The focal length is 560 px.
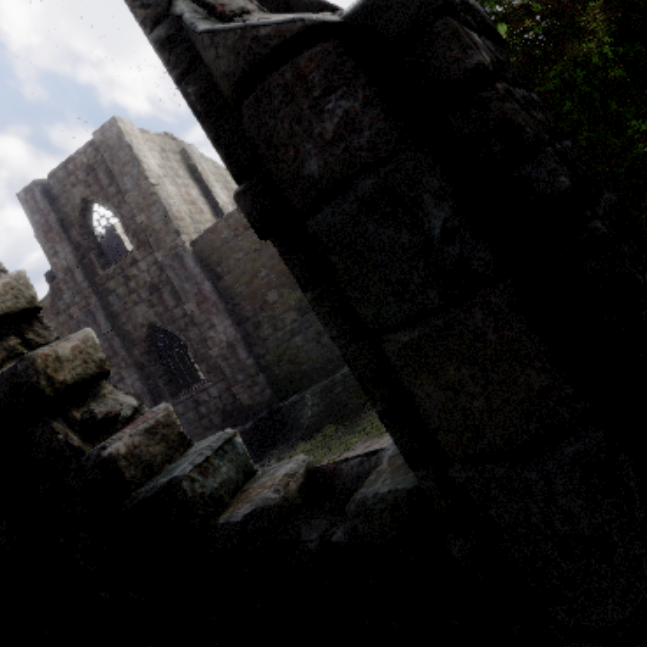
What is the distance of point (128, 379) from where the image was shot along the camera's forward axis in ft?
73.8

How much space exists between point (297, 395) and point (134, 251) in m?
8.74

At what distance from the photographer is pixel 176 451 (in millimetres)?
4864

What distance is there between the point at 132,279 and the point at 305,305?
7294mm

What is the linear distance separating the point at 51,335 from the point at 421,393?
431cm

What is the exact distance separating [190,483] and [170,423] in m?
0.89

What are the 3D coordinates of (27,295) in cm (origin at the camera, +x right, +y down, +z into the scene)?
(-297, -26, 531)

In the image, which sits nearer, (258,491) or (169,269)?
(258,491)

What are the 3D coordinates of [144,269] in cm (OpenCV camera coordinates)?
(-727, -215, 2182)

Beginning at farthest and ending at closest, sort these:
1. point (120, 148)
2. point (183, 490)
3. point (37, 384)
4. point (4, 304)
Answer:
point (120, 148) > point (4, 304) > point (37, 384) > point (183, 490)

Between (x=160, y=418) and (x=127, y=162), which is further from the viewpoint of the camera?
(x=127, y=162)

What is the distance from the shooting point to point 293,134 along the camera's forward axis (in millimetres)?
2298

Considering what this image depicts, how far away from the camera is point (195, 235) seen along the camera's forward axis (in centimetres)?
2198

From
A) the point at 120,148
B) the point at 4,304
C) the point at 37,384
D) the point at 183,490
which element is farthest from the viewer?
the point at 120,148

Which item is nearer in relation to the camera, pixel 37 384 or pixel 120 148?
pixel 37 384

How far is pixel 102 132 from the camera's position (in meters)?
20.8

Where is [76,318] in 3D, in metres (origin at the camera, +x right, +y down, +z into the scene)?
(-10.37, -0.18, 22.55)

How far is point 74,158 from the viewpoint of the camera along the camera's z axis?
2171 centimetres

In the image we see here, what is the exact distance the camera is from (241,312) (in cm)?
2126

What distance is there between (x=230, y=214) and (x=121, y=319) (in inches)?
255

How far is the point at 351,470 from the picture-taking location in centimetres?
424

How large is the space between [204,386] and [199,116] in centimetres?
2006

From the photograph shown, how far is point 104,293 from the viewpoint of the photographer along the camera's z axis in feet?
73.5
